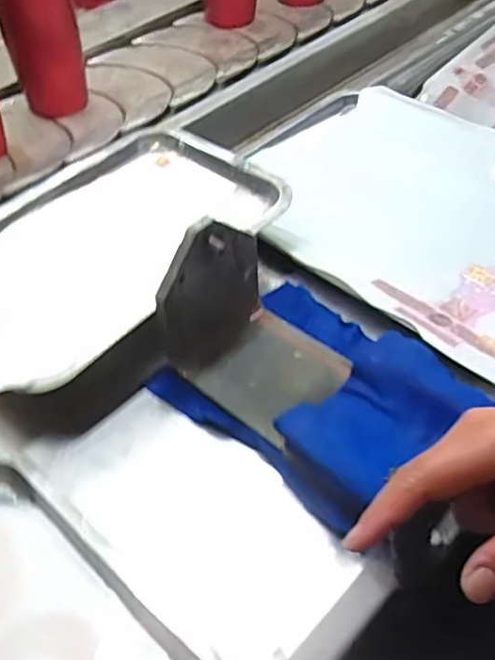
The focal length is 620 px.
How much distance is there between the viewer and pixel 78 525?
0.41 meters

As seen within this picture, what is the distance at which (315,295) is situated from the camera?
557 millimetres

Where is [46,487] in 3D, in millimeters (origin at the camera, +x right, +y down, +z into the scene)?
(-142, 111, 429)

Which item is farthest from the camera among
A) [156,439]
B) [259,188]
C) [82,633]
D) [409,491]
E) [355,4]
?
[355,4]

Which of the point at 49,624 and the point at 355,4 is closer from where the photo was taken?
the point at 49,624

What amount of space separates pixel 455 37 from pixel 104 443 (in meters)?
0.79

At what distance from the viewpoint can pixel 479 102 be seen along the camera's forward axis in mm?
861

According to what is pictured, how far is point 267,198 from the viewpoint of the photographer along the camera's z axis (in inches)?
22.63

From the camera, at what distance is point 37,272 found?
533 millimetres

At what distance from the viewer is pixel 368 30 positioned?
0.88 metres

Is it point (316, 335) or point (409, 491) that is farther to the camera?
point (316, 335)

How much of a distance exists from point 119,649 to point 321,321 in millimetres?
305

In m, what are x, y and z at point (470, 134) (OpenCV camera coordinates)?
(0.251, -0.219, 0.725)

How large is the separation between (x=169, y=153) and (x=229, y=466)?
0.34 meters

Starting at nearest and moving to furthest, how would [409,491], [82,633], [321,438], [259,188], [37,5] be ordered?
[409,491] < [82,633] < [321,438] < [259,188] < [37,5]

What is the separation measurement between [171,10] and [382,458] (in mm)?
780

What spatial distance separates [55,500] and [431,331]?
12.52 inches

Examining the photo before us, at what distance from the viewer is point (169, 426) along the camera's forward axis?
481 mm

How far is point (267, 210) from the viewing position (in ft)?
1.84

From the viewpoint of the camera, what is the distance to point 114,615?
37.9 cm

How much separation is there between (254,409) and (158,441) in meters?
0.08

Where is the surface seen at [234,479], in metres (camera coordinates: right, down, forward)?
(-0.010, 0.112, 0.457)
